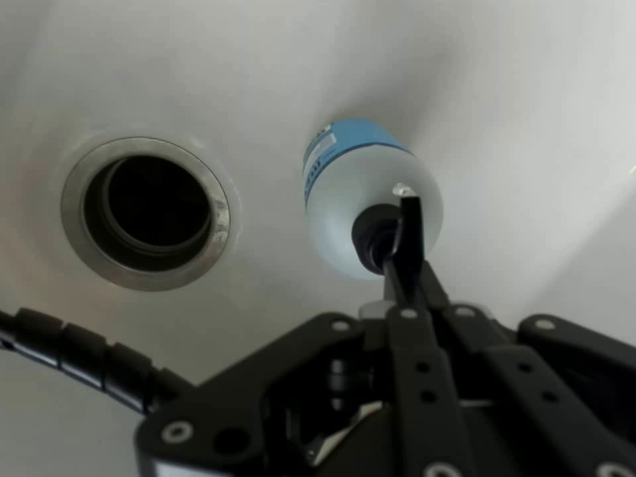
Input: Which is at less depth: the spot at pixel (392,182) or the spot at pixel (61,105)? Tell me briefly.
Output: Should be the spot at pixel (392,182).
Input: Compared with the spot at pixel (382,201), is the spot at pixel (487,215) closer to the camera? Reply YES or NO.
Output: NO
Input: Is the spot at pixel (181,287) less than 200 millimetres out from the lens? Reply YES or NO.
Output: NO
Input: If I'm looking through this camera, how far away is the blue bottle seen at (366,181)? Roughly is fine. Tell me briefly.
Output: Roughly 206 millimetres from the viewpoint.
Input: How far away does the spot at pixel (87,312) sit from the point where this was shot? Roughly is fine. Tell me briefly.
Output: 358 millimetres, roughly.
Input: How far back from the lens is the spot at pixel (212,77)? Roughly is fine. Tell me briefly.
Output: Roughly 306 millimetres from the viewpoint.
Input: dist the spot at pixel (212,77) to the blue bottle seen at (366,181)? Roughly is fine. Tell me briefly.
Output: 154 millimetres or so.
